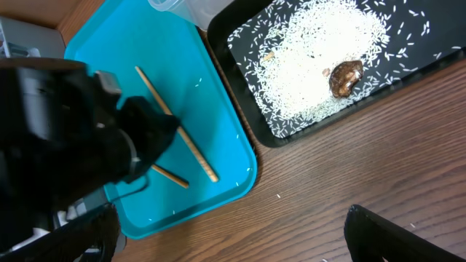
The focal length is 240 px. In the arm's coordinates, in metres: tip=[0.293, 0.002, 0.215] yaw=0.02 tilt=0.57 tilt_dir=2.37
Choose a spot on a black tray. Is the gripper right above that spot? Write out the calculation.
Black tray: at (248, 12)
Spot straight below the gripper: (304, 152)
Error right in the picture ≈ -0.072 m
Error up in the picture ≈ 0.185 m
Picture right, in the arm's axes = (cos(yaw), sin(yaw)) = (cos(0.02), sin(0.02)) = (1.000, 0.020)
Picture up, in the arm's axes = (-sin(yaw), cos(yaw)) = (-0.020, 1.000)
Move = error right × picture right + error up × picture up = -0.072 × (1.000, 0.020) + 0.185 × (-0.020, 1.000) = (-0.076, 0.184) m
Goal = tip + move = (0.293, 0.002) + (-0.076, 0.184) = (0.217, 0.186) m
Distance to move = √((-0.076)² + 0.184²) = 0.199 m
Lined up (within 0.02 m)? 0.199 ≥ 0.02, so no
